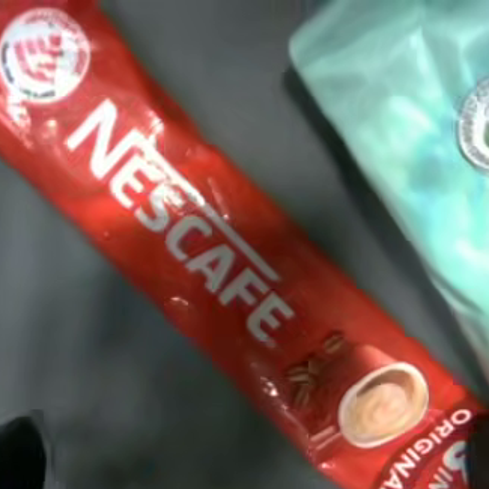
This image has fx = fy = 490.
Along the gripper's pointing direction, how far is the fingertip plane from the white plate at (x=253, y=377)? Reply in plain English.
I can't answer that: there isn't a white plate in the photo.
